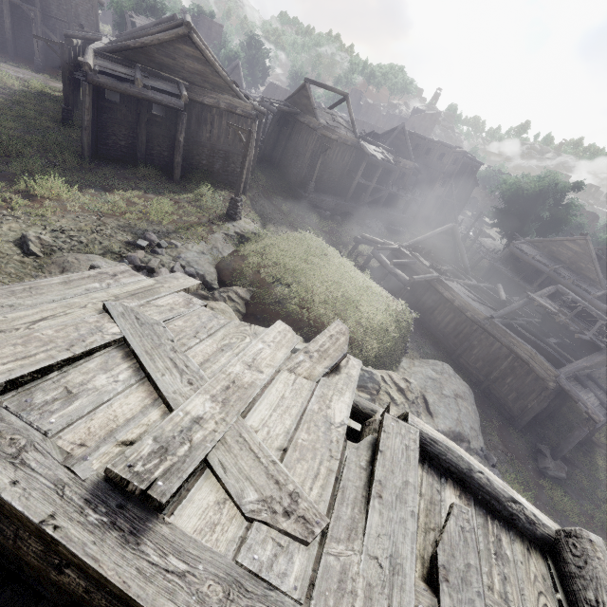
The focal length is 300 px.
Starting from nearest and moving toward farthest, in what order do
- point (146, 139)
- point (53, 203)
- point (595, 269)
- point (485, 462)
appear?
point (53, 203) < point (485, 462) < point (146, 139) < point (595, 269)

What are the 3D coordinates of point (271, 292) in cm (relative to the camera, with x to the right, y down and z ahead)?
(-139, -48, 1327)

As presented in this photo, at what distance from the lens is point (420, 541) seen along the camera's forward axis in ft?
8.25

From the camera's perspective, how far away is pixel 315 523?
2.21 metres

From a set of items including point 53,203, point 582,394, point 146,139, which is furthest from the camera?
point 146,139

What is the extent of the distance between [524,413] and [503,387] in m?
1.68

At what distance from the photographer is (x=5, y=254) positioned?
9508 millimetres

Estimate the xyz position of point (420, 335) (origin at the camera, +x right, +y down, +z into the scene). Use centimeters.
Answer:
(816, 221, 2116)

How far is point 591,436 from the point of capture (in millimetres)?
17953

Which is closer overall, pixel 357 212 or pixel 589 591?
pixel 589 591

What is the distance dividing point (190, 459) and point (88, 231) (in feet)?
42.4

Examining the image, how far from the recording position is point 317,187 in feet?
106

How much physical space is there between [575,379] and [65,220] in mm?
26131

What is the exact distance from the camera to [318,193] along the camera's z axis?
31.8 metres

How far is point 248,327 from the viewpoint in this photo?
4.40m

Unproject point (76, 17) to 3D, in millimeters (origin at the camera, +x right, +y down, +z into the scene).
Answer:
(-24839, -31269, 33188)

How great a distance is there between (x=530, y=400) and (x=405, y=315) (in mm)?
8537

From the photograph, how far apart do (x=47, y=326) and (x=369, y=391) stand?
10.1 m

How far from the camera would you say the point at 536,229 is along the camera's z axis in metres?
42.6

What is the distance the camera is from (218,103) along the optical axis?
1947cm

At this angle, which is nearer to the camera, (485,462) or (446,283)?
(485,462)

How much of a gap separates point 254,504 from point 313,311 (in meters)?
10.9

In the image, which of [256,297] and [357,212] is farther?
[357,212]
